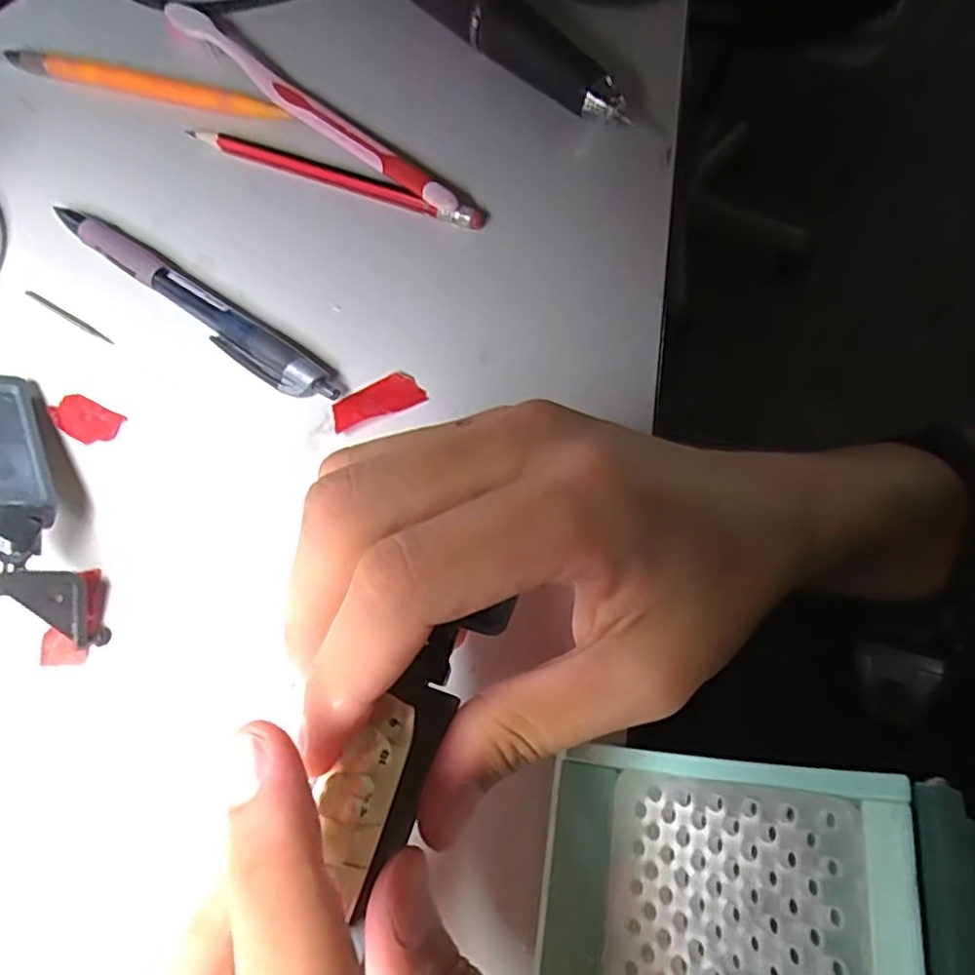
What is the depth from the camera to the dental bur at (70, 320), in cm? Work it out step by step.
Edge pixels: (25, 291), (113, 344)
True size parallel to the image plane ≈ 3.9 cm
Size in pixels = √((113 − 25)² + (344 − 291)²) = 103 px
Focal length ≈ 670 px
Distance from the camera = focal length × true size ÷ size in pixels = 670 × 3.9 ÷ 103 = 25.4 cm
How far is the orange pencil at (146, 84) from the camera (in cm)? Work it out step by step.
Edge pixels: (3, 53), (289, 117)
True size parallel to the image plane ≈ 12.9 cm
Size in pixels = √((289 − 3)² + (117 − 53)²) = 293 px
Distance from the camera = focal length × true size ÷ size in pixels = 670 × 12.9 ÷ 293 = 29.5 cm
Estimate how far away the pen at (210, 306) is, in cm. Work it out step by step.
Edge pixels: (54, 211), (341, 396)
True size parallel to the image plane ≈ 12.7 cm
Size in pixels = √((341 − 54)² + (396 − 211)²) = 341 px
Distance from the camera = focal length × true size ÷ size in pixels = 670 × 12.7 ÷ 341 = 25.0 cm
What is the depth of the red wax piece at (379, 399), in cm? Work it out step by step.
Edge pixels: (333, 424), (425, 390)
True size parallel to the image plane ≈ 3.5 cm
Size in pixels = √((425 − 333)² + (424 − 390)²) = 98 px
Distance from the camera = focal length × true size ÷ size in pixels = 670 × 3.5 ÷ 98 = 23.9 cm
